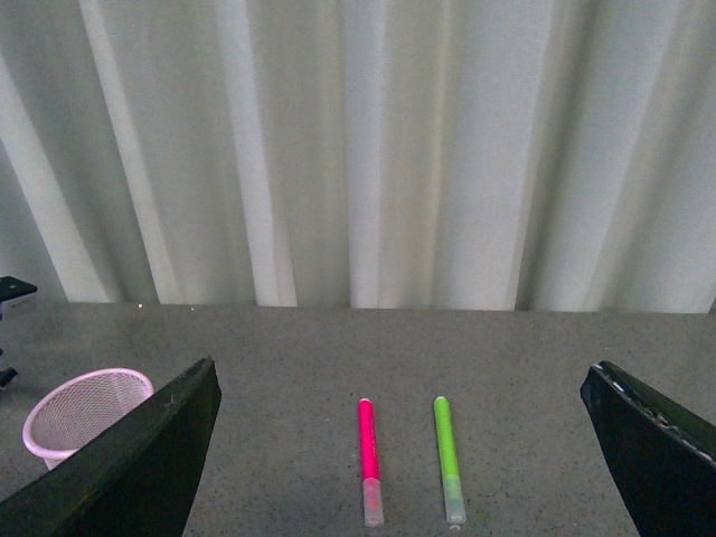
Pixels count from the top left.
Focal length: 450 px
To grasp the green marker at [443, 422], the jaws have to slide right.
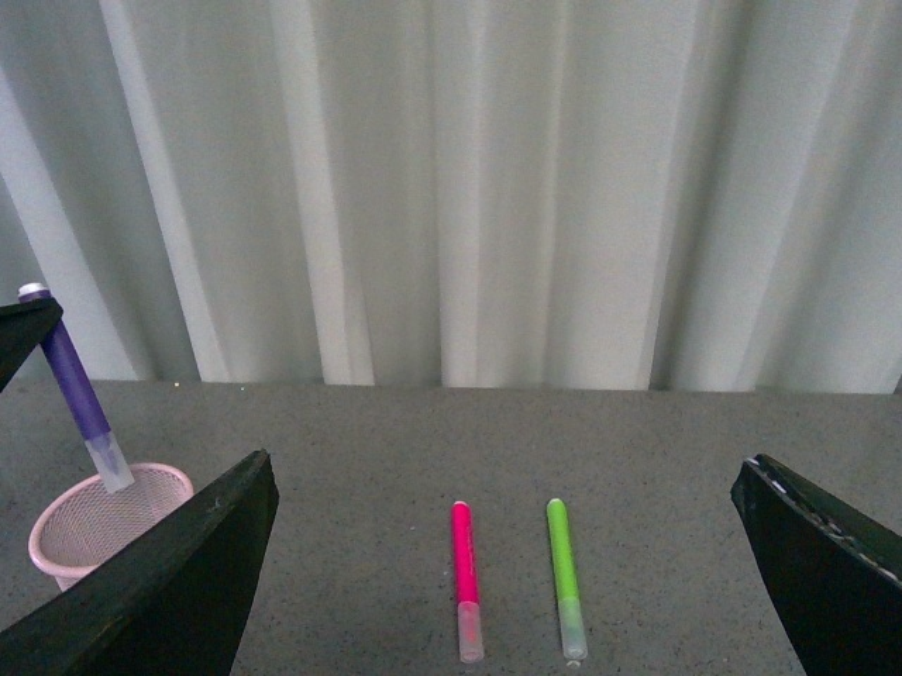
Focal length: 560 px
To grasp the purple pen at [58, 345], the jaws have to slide left.
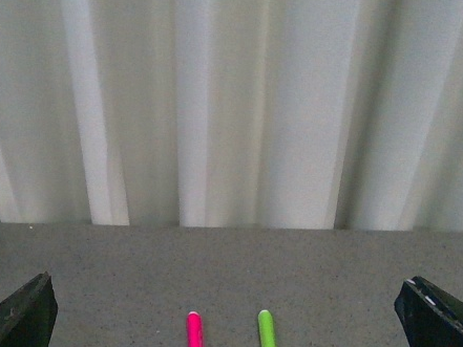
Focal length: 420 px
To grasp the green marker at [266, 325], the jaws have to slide right.
